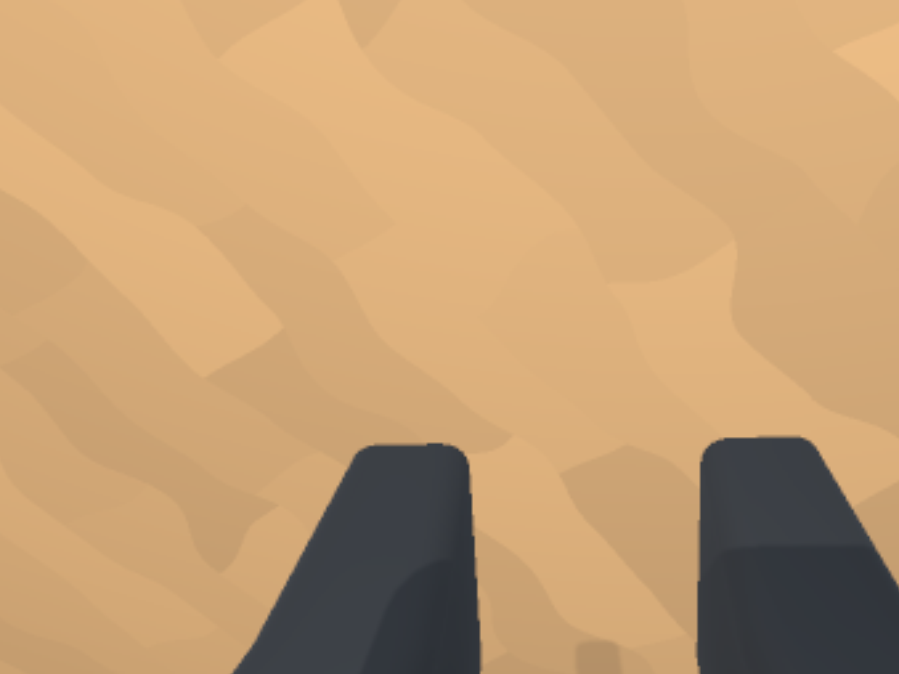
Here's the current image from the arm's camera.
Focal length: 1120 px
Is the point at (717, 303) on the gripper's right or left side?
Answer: Hmm, right.
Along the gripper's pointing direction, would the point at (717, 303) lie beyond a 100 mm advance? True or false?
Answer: true
